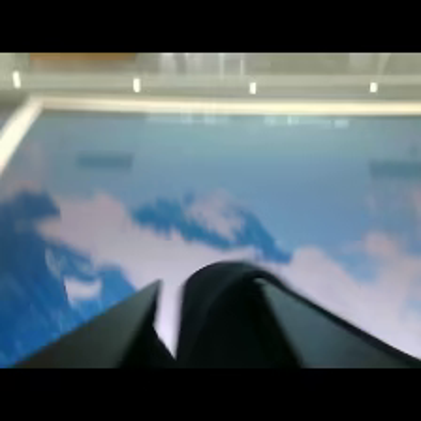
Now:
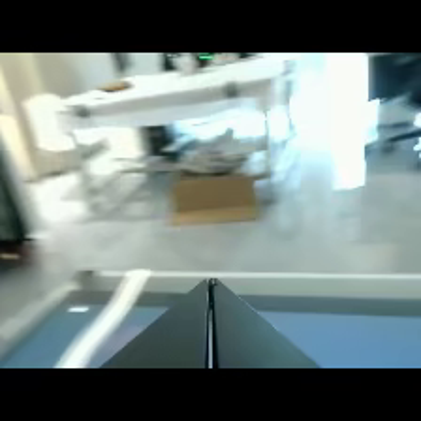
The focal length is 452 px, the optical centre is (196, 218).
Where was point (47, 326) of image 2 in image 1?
out of view
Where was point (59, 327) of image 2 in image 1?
out of view
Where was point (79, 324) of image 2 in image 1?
out of view
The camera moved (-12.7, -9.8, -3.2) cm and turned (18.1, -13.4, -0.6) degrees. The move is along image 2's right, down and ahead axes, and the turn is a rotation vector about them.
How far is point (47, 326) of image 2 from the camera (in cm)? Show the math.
Same point in image 1: out of view, so can't triangulate
Depth ≈ 90.7 cm
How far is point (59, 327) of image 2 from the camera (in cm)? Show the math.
Same point in image 1: out of view, so can't triangulate
Depth ≈ 89.3 cm
